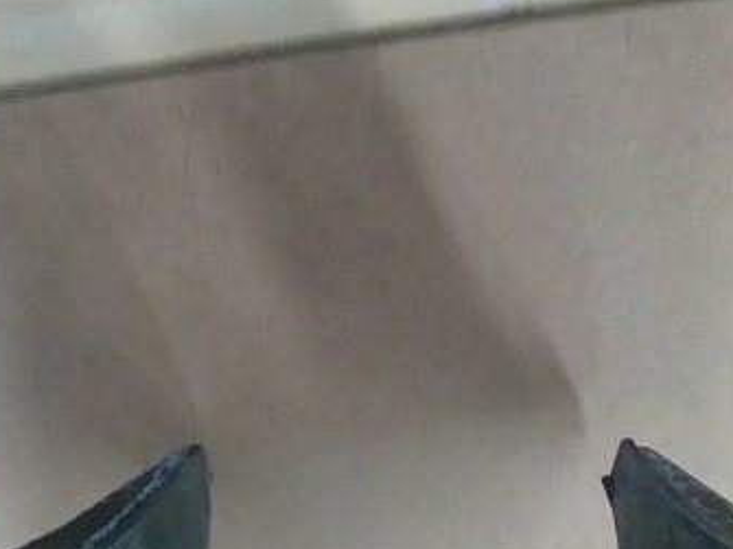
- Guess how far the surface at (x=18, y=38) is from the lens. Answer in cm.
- 13.5 centimetres.
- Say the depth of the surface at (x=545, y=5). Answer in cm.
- 14.3 centimetres.
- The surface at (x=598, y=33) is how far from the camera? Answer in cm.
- 14.5 centimetres.
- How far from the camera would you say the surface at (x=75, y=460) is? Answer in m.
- 0.152 metres.
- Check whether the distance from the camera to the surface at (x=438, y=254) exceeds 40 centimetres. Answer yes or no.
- No.
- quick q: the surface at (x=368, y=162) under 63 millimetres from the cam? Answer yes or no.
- No.
